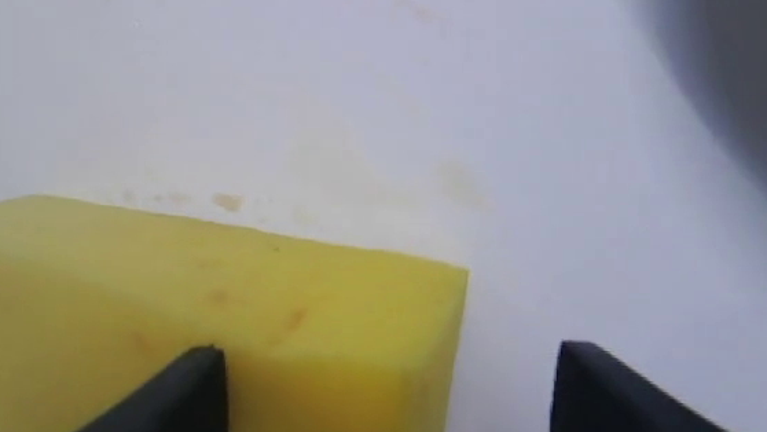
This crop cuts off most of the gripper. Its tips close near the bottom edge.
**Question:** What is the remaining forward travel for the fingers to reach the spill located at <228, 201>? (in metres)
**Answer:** 0.071 m

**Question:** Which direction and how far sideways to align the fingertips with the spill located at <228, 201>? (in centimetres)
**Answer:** Left by 4.3 cm

